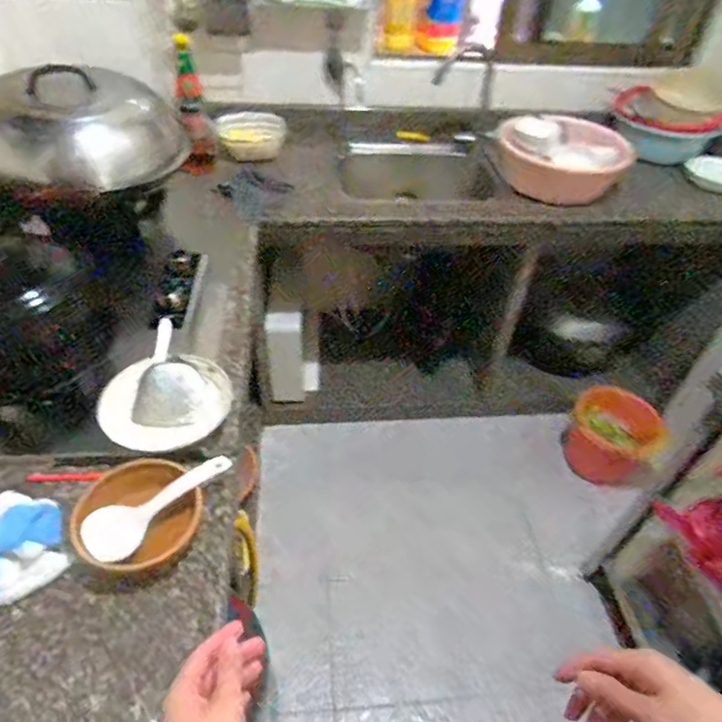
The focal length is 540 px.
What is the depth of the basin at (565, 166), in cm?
143.2
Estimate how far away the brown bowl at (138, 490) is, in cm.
66.9
